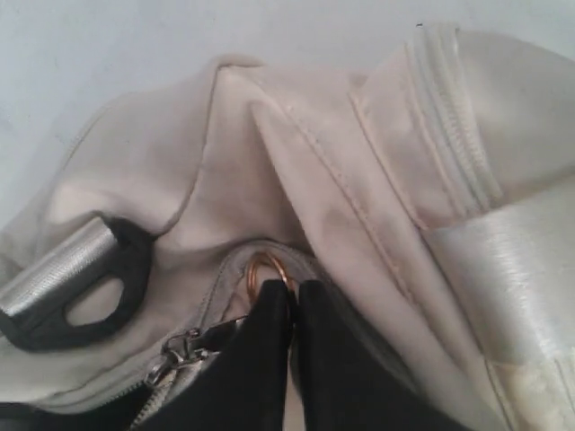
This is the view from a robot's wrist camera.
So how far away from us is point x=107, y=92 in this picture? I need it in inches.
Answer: 11.0 in
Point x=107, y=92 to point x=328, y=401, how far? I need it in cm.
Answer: 26.2 cm
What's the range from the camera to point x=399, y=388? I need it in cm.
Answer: 7.0 cm
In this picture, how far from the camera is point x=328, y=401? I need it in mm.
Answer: 66 mm
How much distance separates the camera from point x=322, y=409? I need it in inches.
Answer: 2.5 in
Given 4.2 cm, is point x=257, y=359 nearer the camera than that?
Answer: no
